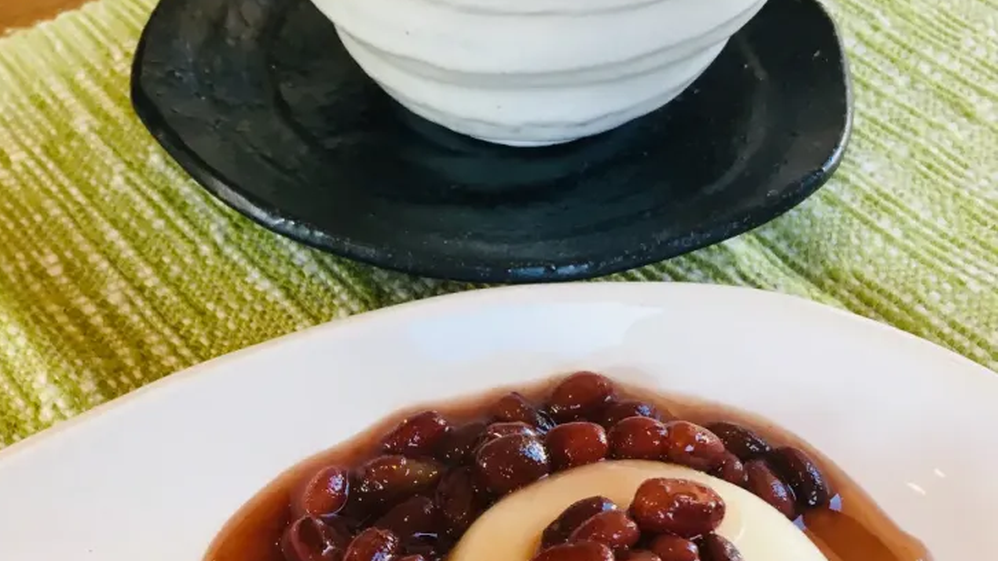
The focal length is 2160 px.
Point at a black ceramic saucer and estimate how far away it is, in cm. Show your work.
Position in the image: (459, 187)
Edges: (134, 102), (829, 172)
Size in pixels = sqrt((829 - 134)^2 + (172 - 102)^2) = 699 px
True size ≈ 11.3 cm
Depth = focal length * true size / size in pixels = 2160 * 11.3 / 699 = 34.9 cm
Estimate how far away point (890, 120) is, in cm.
38.1
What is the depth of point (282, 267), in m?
0.360
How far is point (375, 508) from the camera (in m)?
0.314
